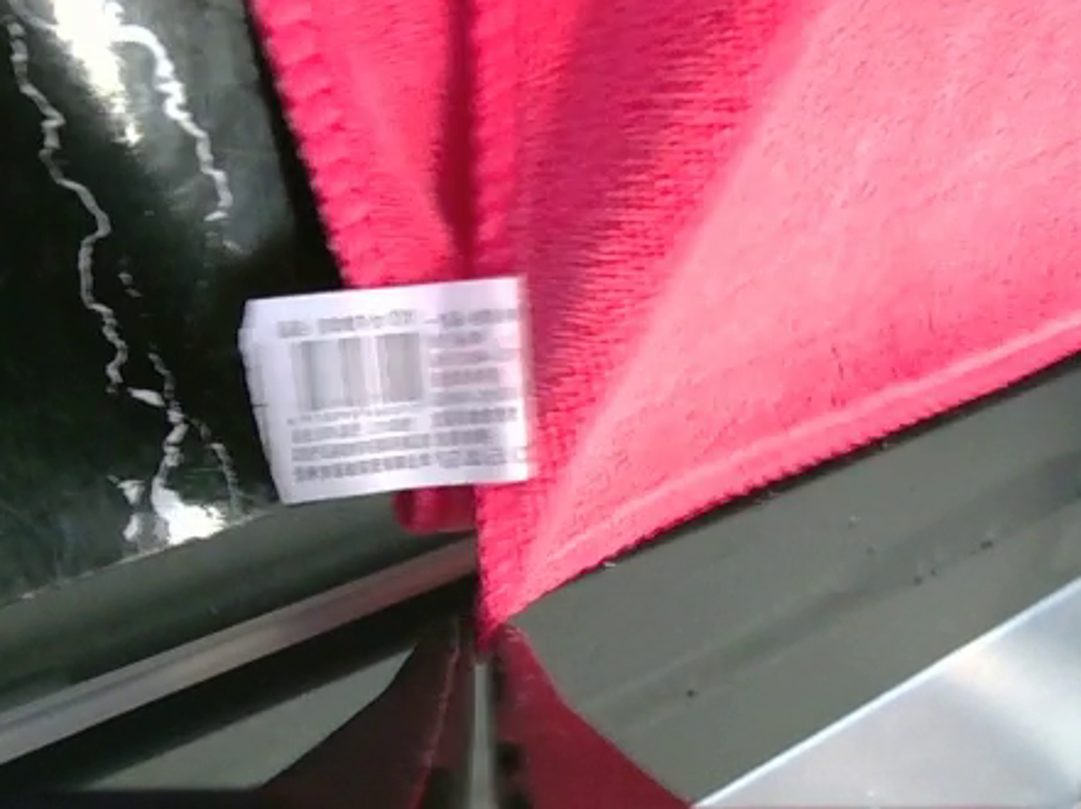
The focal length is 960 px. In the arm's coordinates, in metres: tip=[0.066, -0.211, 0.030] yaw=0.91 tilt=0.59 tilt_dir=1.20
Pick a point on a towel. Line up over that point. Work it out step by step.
Towel: pixel (817, 182)
Spot straight below the gripper: (405, 560)
Error right in the image ≈ 0.070 m
Error up in the image ≈ 0.057 m
Image right, in the arm's axes = (cos(yaw), sin(yaw)) = (cos(0.91), sin(0.91)) = (0.614, 0.790)
Image up, in the arm's axes = (-sin(yaw), cos(yaw)) = (-0.790, 0.614)
Move = error right × image right + error up × image up = 0.070 × (0.614, 0.790) + 0.057 × (-0.790, 0.614) = (-0.002, 0.090) m
Goal = tip + move = (0.066, -0.211) + (-0.002, 0.090) = (0.064, -0.121) m
Distance to move = √((-0.002)² + 0.090²) = 0.090 m
Already lined up (within 0.02 m)? 0.090 ≥ 0.02, so no
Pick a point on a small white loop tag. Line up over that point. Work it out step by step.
Small white loop tag: pixel (386, 391)
Spot straight below the gripper: (405, 560)
Error right in the image ≈ -0.009 m
Error up in the image ≈ 0.046 m
Image right, in the arm's axes = (cos(yaw), sin(yaw)) = (cos(0.91), sin(0.91)) = (0.614, 0.790)
Image up, in the arm's axes = (-sin(yaw), cos(yaw)) = (-0.790, 0.614)
Move = error right × image right + error up × image up = -0.009 × (0.614, 0.790) + 0.046 × (-0.790, 0.614) = (-0.042, 0.021) m
Goal = tip + move = (0.066, -0.211) + (-0.042, 0.021) = (0.024, -0.190) m
Distance to move = √((-0.042)² + 0.021²) = 0.047 m
Already lined up (within 0.02 m)? 0.047 ≥ 0.02, so no
